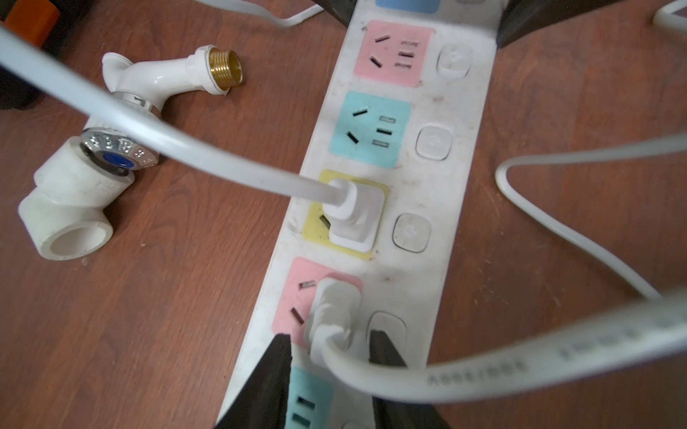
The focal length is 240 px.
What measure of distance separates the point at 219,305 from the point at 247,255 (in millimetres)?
32

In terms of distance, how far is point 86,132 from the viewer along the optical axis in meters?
0.136

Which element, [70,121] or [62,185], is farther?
[70,121]

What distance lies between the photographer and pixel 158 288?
151 mm

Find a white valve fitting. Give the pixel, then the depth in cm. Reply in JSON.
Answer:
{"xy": [148, 80], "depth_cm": 15.7}

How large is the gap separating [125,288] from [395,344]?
16.9 cm

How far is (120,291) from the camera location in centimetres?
15.5

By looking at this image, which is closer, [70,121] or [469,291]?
[469,291]

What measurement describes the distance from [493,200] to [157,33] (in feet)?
0.884

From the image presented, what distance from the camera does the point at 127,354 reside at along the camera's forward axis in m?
0.146

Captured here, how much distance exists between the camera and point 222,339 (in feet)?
0.457

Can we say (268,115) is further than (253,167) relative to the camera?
Yes

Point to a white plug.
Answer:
(331,308)

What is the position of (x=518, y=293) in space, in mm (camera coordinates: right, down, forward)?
(92, 38, 121)

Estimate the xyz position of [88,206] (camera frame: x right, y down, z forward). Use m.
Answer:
(-0.152, -0.003, 0.148)

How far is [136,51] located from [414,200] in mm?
243

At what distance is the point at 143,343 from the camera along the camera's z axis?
14.6 cm

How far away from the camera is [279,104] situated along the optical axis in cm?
16.3

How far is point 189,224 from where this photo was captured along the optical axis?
0.156 m
